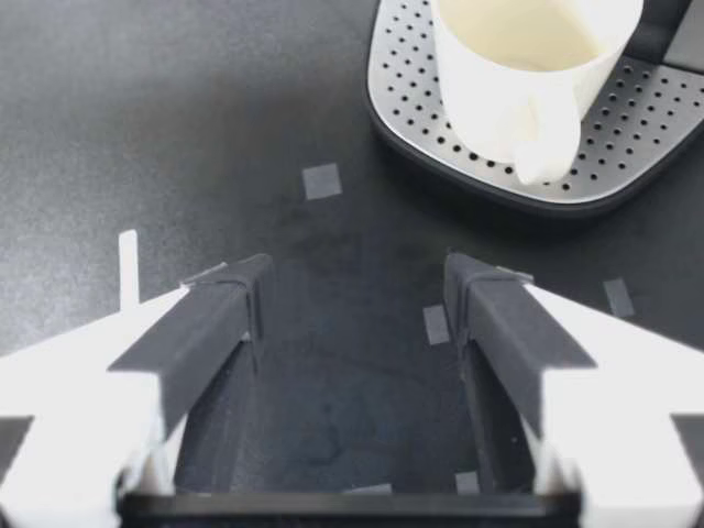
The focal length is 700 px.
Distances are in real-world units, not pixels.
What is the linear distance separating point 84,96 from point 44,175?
0.177ft

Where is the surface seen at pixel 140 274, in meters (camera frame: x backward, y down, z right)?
(-0.369, 0.000, -0.110)

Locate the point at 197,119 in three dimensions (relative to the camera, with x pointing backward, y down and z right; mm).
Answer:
(-397, -88, -86)

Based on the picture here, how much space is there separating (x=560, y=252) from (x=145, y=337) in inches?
11.83

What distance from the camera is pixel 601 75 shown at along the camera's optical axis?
27.5cm

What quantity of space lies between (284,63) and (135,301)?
160 millimetres

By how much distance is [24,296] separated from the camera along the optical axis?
14.59 inches

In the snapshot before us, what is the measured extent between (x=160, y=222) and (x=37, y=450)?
1.079ft

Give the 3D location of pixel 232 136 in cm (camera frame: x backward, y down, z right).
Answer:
(-39.1, -7.6, -6.5)

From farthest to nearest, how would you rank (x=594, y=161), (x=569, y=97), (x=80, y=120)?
(x=80, y=120) → (x=594, y=161) → (x=569, y=97)

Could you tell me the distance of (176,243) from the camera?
0.37 m

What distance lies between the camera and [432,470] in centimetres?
32.4

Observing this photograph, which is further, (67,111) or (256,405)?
(67,111)

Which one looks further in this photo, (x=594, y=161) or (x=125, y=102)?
(x=125, y=102)

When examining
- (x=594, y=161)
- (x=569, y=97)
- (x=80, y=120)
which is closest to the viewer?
(x=569, y=97)

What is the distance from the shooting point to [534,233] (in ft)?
1.17

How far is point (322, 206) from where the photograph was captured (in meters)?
0.37

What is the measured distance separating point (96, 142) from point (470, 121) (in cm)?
21.7

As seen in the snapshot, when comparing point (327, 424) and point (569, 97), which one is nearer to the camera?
point (569, 97)

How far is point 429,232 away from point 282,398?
0.11m

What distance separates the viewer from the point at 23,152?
0.40 meters

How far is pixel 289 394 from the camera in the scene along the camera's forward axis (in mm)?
341

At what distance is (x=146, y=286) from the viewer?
0.37 m
